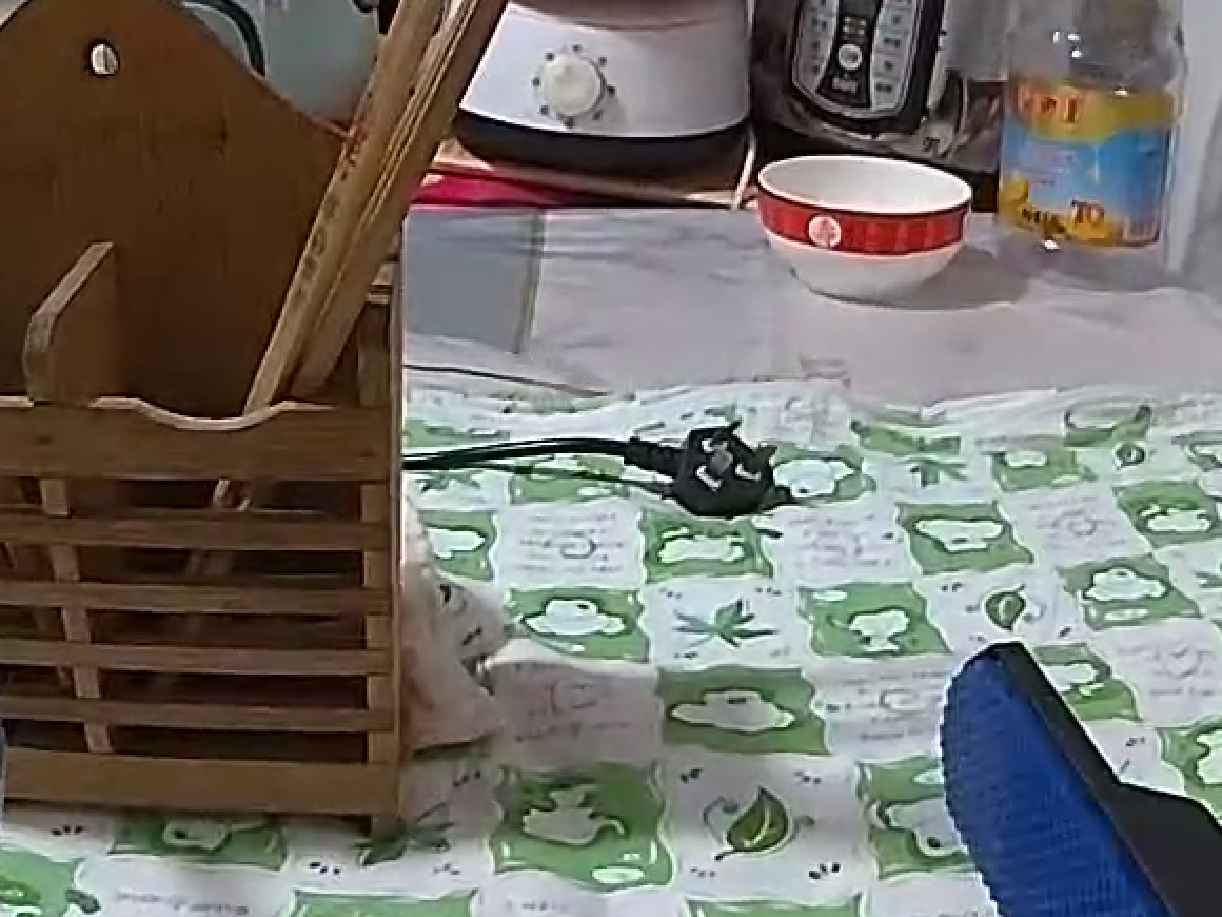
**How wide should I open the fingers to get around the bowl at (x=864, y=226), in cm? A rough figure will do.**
~11 centimetres

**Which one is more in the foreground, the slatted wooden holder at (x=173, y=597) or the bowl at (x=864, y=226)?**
the slatted wooden holder

